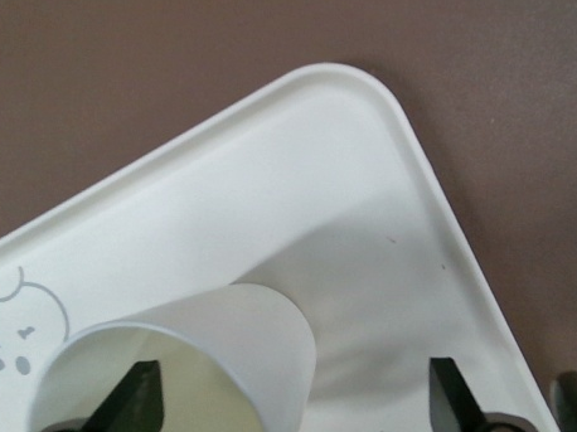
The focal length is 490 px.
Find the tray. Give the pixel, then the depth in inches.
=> (337, 165), 7.8 inches
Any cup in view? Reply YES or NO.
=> YES
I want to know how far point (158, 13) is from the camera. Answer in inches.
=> 8.5
